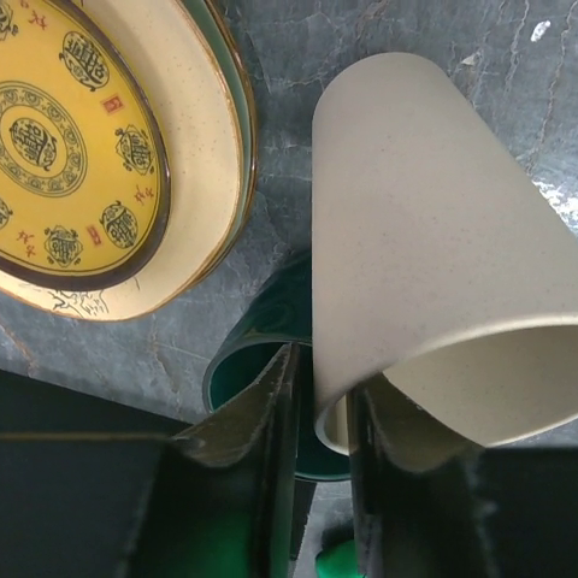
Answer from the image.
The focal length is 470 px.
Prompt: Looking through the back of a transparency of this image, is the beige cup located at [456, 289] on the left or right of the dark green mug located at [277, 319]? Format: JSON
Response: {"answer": "left"}

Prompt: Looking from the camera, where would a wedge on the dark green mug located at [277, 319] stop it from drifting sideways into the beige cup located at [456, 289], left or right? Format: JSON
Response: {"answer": "right"}

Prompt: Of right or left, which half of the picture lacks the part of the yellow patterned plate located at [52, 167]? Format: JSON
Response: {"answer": "right"}

